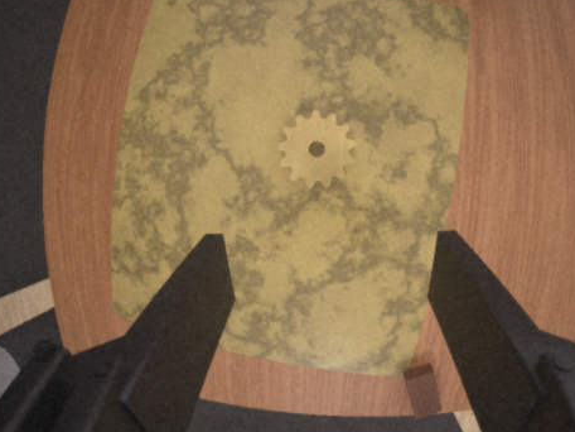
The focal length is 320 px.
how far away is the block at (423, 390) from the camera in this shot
198 mm

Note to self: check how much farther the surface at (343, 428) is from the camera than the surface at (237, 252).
320 mm

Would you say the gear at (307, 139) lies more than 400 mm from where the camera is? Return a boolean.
false

